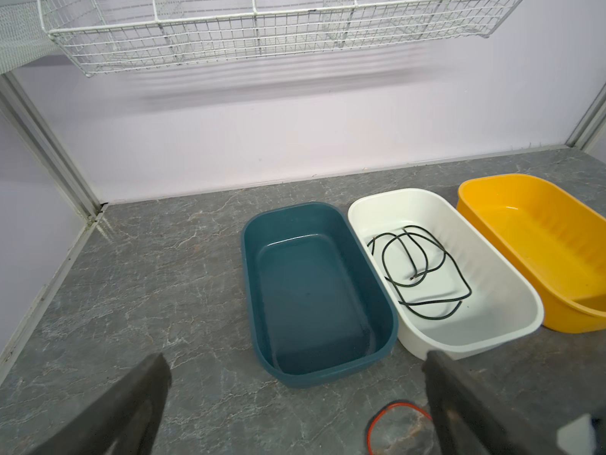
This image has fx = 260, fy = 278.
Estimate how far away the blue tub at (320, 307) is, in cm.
36.2
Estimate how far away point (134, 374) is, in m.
0.08
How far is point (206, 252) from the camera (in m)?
0.46
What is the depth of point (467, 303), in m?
0.36
